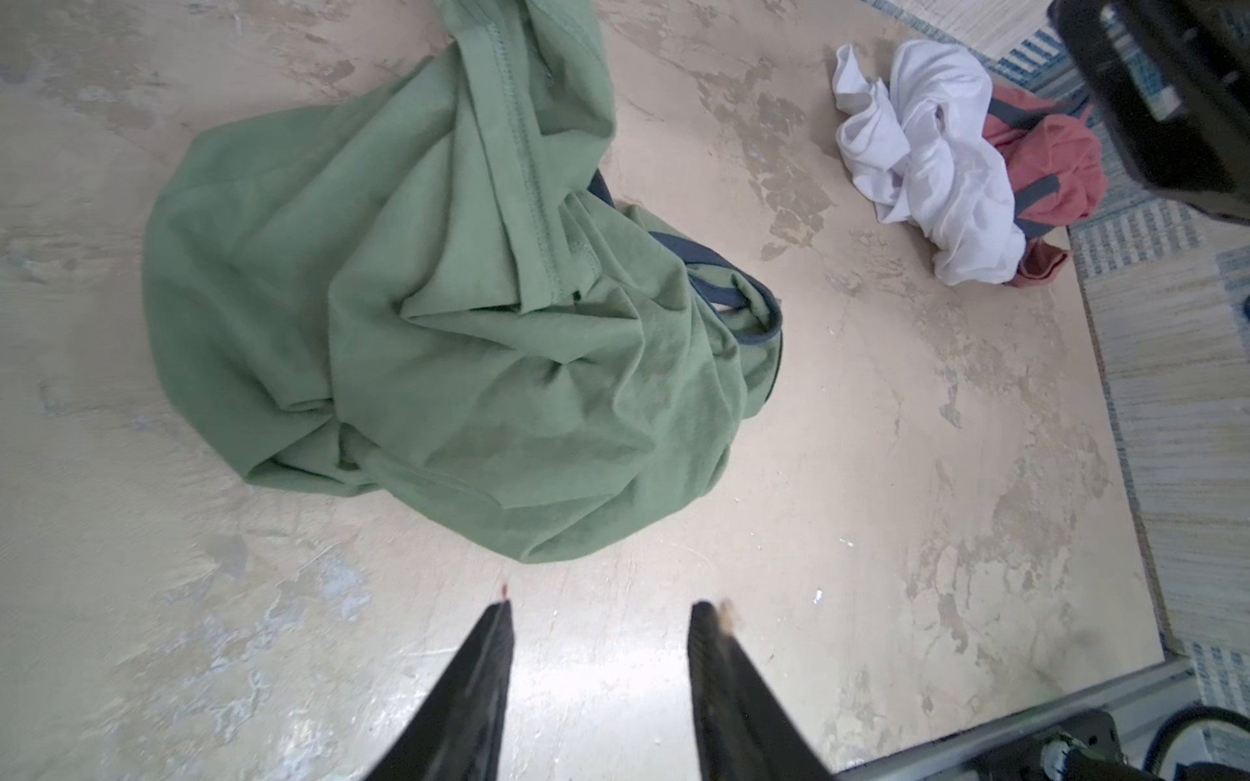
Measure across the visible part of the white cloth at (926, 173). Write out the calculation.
Physical size ≈ 25.1 cm
Endpoints: (900, 45), (950, 284)
Apparent size = √((950 − 900)² + (284 − 45)²) = 244 px
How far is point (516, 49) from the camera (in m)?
0.204
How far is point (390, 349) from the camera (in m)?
0.211
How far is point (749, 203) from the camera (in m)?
0.383
